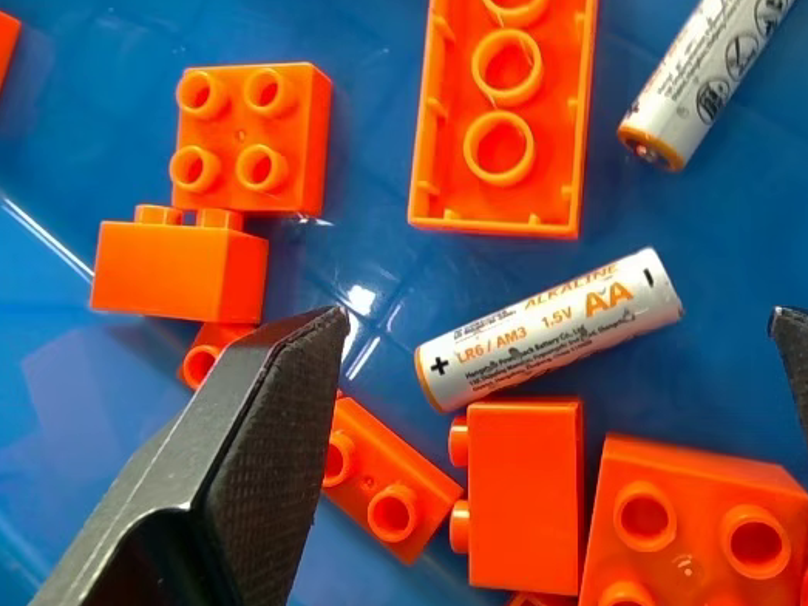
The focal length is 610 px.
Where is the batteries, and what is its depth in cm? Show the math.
Position in the image: (546, 326)
Endpoints: (423, 385), (670, 280)
Apparent span = √((670 − 423)² + (385 − 280)²) = 268 px
True span ≈ 5.1 cm
Depth = focal length × true span ÷ apparent span = 610 × 5.1 ÷ 268 = 11.6 cm
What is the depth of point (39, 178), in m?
0.16
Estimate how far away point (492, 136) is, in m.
0.12
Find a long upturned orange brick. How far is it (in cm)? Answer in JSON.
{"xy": [502, 73], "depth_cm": 11.9}
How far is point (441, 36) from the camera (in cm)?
12.0
